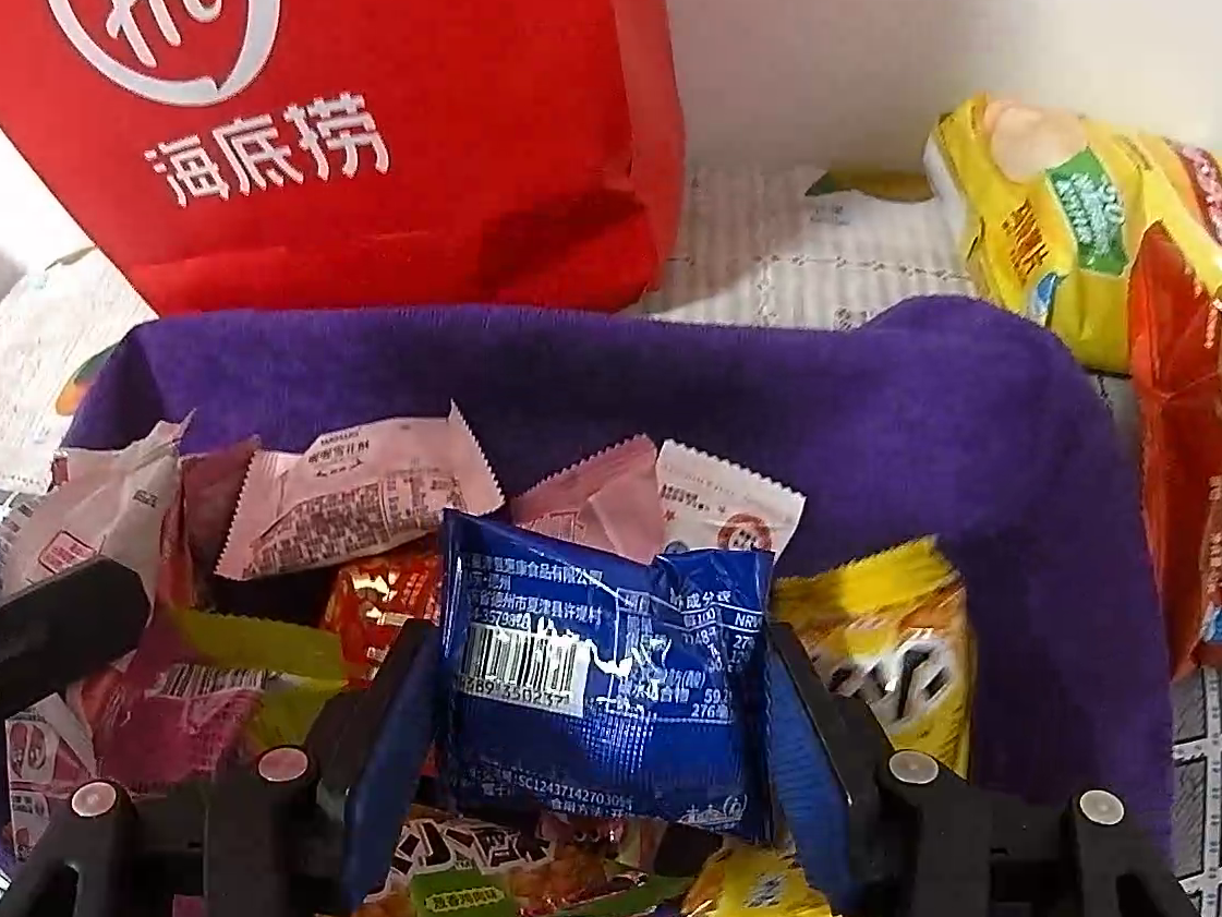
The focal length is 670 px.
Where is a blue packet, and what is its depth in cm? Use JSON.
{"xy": [600, 678], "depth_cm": 10.0}
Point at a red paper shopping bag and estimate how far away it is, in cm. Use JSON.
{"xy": [315, 10], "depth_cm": 11.9}
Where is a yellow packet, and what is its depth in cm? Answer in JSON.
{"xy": [751, 905], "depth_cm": 10.9}
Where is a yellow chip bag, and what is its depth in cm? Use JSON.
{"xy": [1061, 192], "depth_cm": 15.5}
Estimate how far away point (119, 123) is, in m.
0.149
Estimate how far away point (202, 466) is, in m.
0.171
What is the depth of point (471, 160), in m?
0.160
